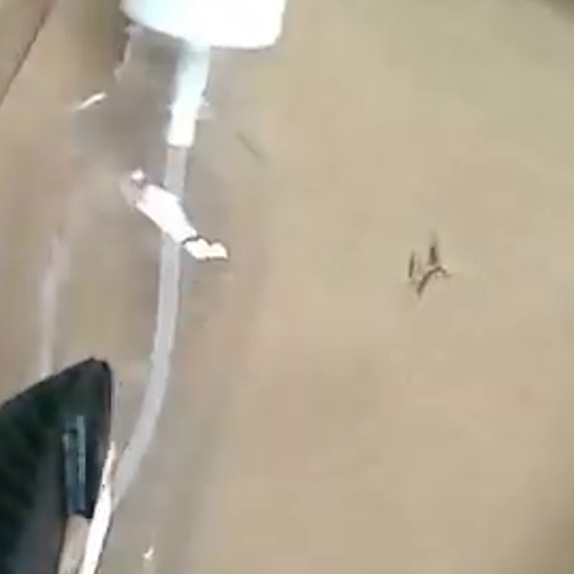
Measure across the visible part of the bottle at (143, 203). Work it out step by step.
Real span ≈ 4.2 cm
Opposite edges: (33, 175), (266, 235)
Span in the image = √((266 - 33)² + (235 - 175)²) = 241 px
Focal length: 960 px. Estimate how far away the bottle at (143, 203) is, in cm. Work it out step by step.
Distance from the camera = focal length · real span / span in the image = 960 · 4.2 / 241 = 16.7 cm
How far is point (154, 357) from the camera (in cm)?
17.3
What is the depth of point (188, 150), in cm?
16.4
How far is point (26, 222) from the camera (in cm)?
16.6
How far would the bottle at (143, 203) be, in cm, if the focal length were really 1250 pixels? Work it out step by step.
Distance from the camera = focal length · real span / span in the image = 1250 · 4.2 / 241 = 21.8 cm
